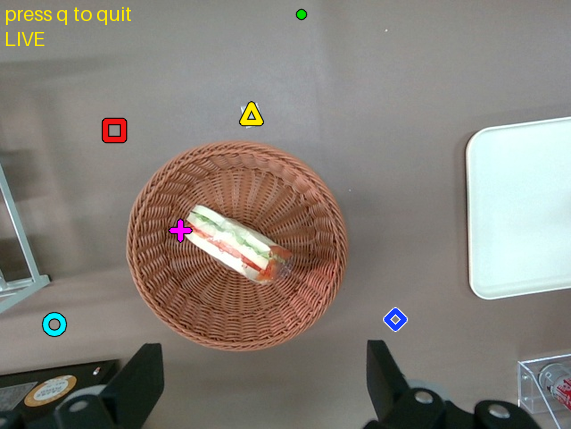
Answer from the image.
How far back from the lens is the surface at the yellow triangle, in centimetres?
Relative to the camera, the surface at the yellow triangle sits at a depth of 48.5 centimeters.
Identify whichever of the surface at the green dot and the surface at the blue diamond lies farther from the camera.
For the surface at the green dot versus the surface at the blue diamond, the deeper object is the surface at the blue diamond.
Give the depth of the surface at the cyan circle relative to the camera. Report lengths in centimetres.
Measured from the camera, the surface at the cyan circle is 54.3 centimeters away.
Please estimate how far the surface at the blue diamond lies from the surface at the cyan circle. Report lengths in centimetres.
Measured point to point, the surface at the blue diamond and the surface at the cyan circle are 54.2 centimeters apart.
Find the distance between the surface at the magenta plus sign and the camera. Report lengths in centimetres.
The photo places the surface at the magenta plus sign at a depth of 50.5 centimeters.
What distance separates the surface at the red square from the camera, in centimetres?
The camera's distance to the surface at the red square comes out to 48.4 centimeters.
